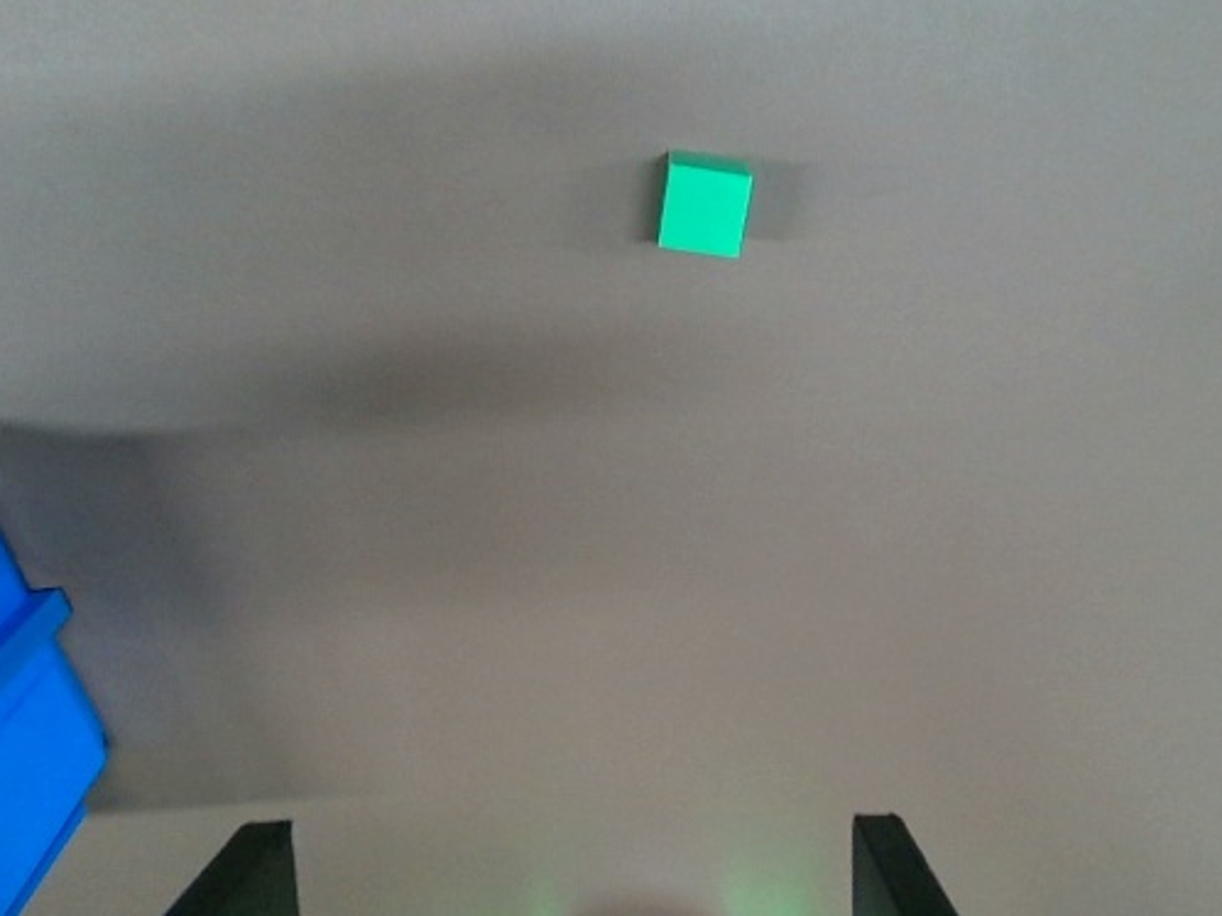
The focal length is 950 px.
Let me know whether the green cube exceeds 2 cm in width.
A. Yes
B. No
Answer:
A
